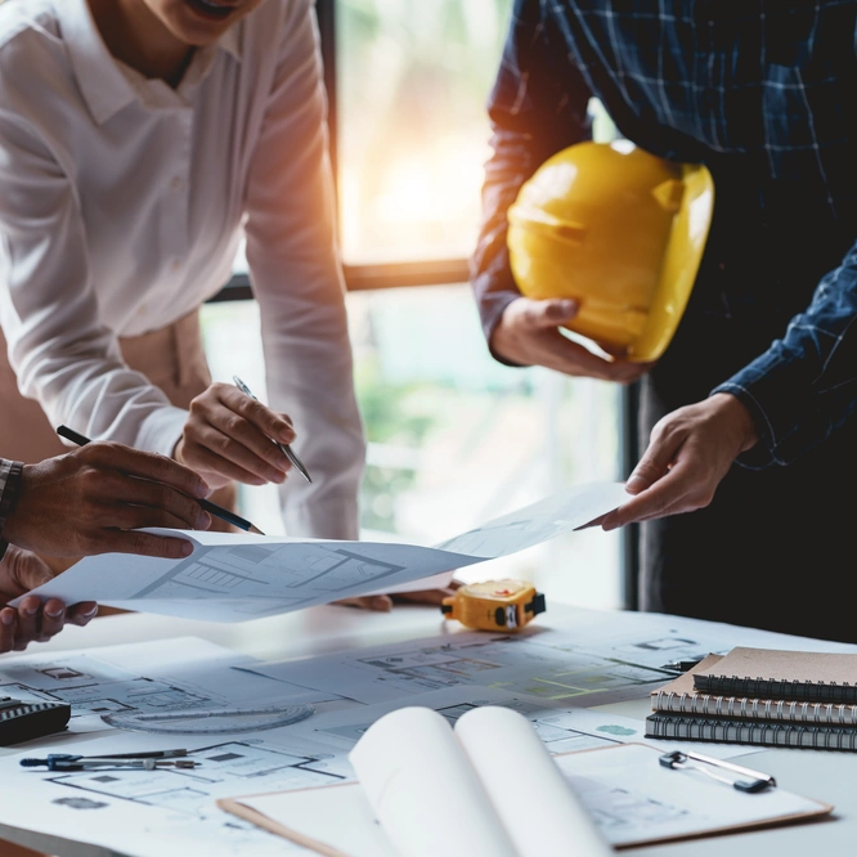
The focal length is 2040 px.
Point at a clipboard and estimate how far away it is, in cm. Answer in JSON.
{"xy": [573, 764], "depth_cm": 152.7}
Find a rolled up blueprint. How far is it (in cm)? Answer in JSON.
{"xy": [470, 788], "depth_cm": 139.0}
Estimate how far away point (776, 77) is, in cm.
228.6
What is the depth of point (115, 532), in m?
1.730
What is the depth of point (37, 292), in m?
2.166
